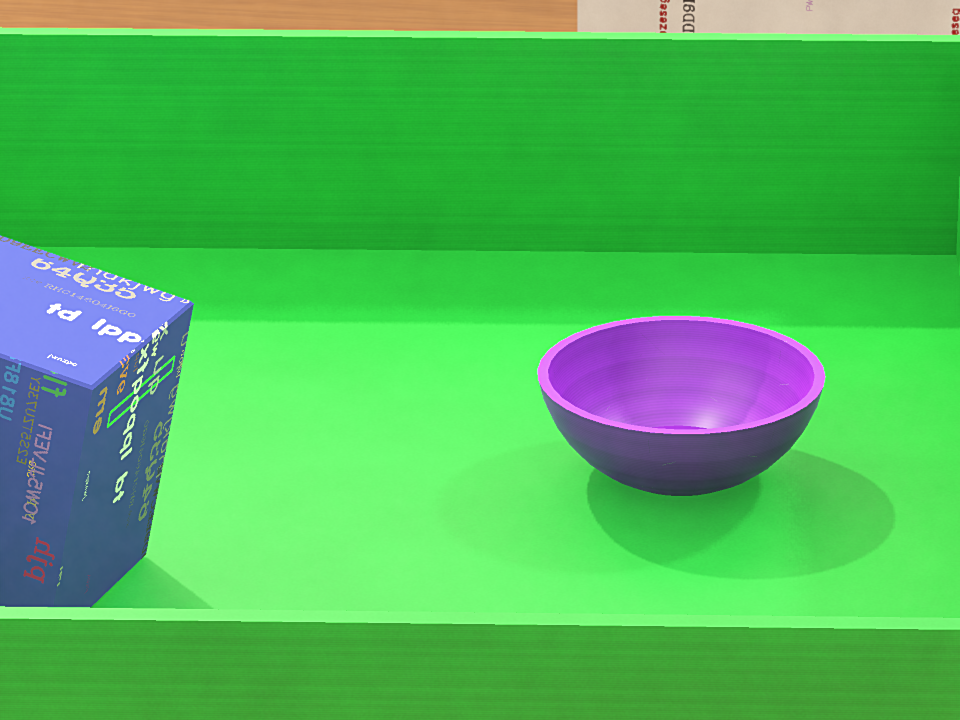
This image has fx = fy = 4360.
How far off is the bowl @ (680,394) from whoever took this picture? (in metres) About 1.26 m.
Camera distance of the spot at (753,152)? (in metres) About 1.37 m.
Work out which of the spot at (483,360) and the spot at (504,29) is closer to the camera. The spot at (483,360).
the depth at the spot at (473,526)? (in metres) About 1.21 m.
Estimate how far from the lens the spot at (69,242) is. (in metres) About 1.39 m.
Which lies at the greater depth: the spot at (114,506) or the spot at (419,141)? The spot at (419,141).
